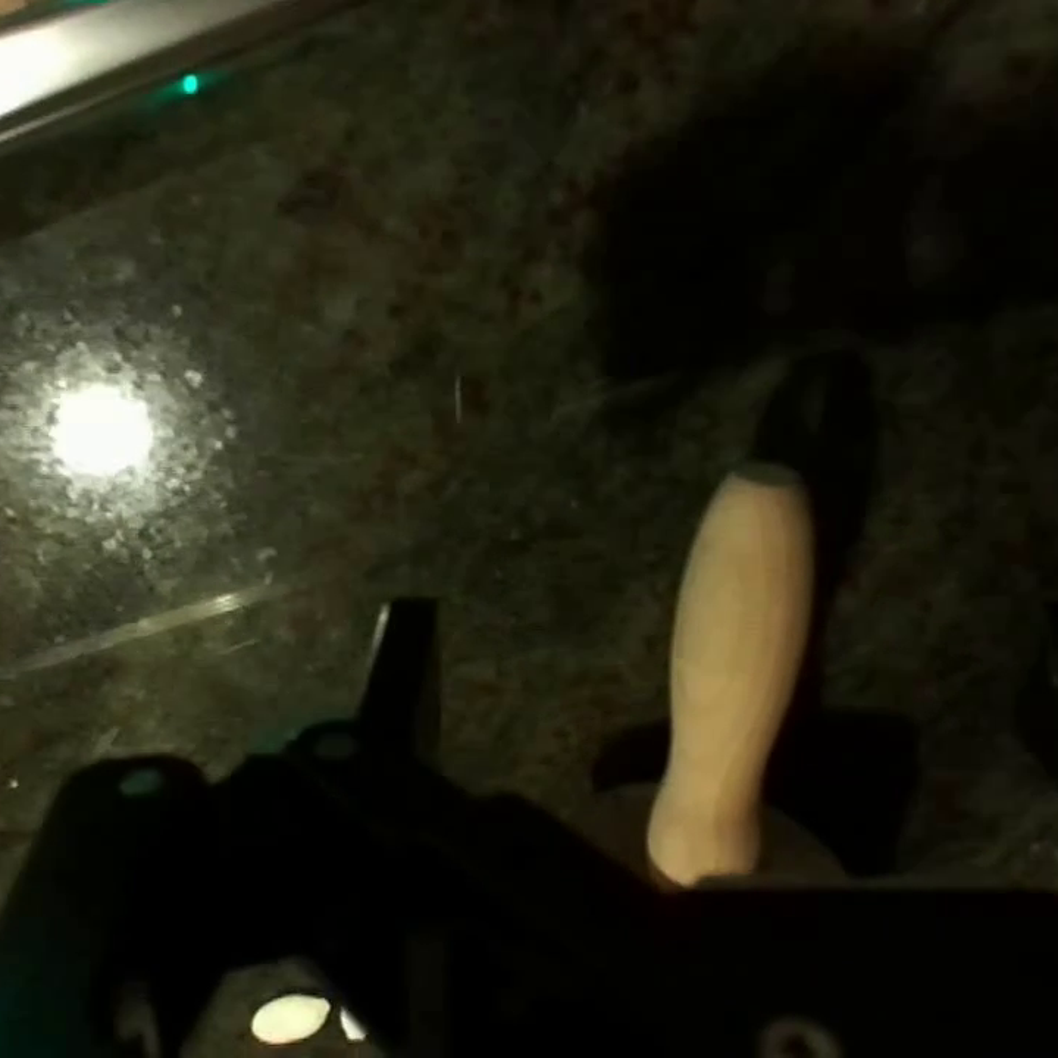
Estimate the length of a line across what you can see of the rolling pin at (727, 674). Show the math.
Actual size ≈ 2.1 cm
Edge pixels: (671, 667), (793, 683)
Size in the image = √((793 − 671)² + (683 − 667)²) = 123 px
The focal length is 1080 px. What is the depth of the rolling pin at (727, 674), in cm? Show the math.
Depth = focal length × actual size / size in the image = 1080 × 2.1 / 123 = 18.4 cm
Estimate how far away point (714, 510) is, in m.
0.177
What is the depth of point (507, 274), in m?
0.199
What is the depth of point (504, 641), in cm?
23.0
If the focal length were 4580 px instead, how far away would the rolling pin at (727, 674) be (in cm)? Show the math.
Depth = focal length × actual size / size in the image = 4580 × 2.1 / 123 = 78.2 cm
